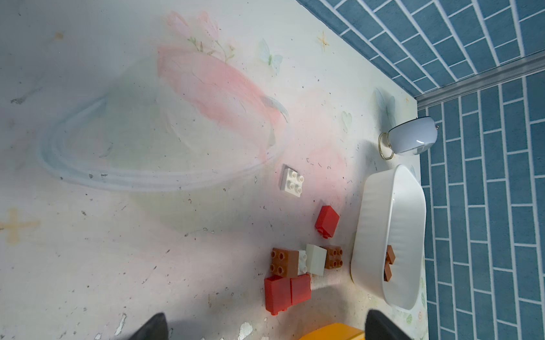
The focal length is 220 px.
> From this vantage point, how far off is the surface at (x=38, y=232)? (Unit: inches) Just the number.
6.1
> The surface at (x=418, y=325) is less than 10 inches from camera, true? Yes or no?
no
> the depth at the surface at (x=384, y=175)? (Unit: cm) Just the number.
42.5
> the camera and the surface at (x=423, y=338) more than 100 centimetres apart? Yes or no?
no
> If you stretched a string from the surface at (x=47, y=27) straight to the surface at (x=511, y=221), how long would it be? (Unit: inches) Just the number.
36.2
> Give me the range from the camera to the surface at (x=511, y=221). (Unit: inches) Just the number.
22.6
